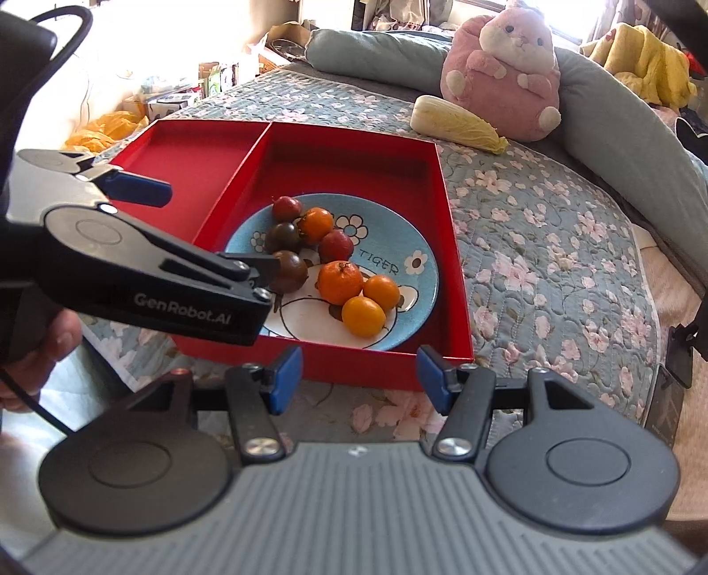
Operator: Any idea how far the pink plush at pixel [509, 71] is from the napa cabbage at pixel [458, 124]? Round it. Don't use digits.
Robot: Twenty-three centimetres.
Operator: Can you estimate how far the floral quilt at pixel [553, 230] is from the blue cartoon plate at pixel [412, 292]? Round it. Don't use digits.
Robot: Thirty centimetres.
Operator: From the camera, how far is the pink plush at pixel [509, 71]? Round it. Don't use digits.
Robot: Fifty-nine centimetres.
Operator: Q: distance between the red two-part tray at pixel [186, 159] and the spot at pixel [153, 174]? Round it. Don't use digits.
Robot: Six centimetres.
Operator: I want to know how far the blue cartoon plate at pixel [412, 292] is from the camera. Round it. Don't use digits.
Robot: Thirty-one centimetres.
